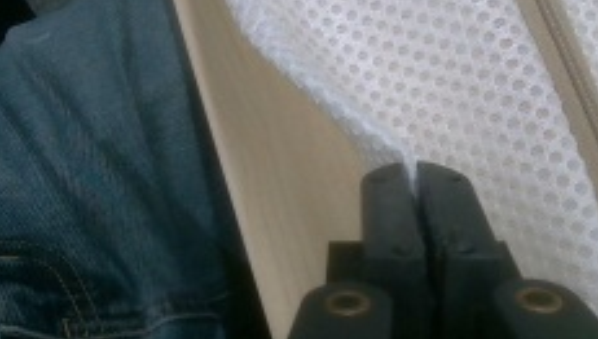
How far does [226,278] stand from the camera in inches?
9.30

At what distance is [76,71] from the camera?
10.00 inches

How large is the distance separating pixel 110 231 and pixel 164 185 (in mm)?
29

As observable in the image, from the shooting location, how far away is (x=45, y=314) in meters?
0.20

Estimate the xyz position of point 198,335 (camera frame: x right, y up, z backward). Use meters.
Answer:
(-0.039, -0.066, -0.227)

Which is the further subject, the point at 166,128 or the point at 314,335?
the point at 166,128

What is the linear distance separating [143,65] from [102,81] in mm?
18

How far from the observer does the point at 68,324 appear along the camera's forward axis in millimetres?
206

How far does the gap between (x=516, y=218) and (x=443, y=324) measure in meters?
0.03

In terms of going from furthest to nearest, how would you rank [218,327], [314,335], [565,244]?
[218,327] → [565,244] → [314,335]

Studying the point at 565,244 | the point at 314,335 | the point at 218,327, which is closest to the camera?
the point at 314,335

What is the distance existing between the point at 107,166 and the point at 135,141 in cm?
1.6

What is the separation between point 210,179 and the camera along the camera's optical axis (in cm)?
24.3

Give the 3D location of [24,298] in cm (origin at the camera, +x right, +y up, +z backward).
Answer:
(-9.4, -4.5, -20.4)

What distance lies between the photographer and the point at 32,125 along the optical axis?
244 millimetres

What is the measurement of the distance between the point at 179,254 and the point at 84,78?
3.42 inches

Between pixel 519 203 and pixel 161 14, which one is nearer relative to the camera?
pixel 519 203

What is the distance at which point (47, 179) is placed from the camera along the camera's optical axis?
0.23 m

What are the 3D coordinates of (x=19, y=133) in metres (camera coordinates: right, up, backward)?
(-0.112, 0.015, -0.241)

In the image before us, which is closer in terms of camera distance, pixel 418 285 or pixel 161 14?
pixel 418 285

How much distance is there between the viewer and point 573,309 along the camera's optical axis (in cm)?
6.5

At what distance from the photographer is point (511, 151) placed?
9.4 cm

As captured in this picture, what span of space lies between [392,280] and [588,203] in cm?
3.8
